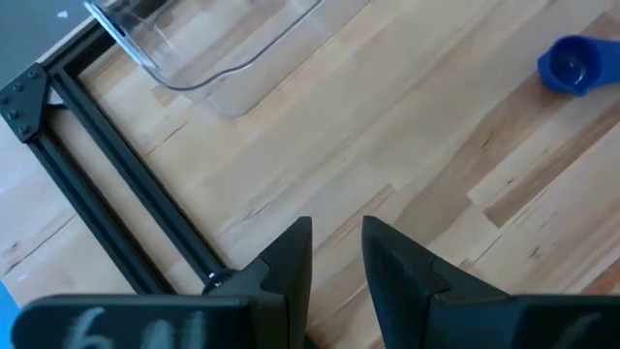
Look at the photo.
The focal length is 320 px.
[request] Should you shift left or right to be lined up with the black frame rail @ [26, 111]?
[reply] left
[request] For the hand to aim right at the black frame rail, up or down according to its camera?
[reply] up
[request] How deep is the black frame rail relative to the fingertips, in the gripper's pointing direction? In m, please. No need to be exact. Number only.
[reply] 0.22
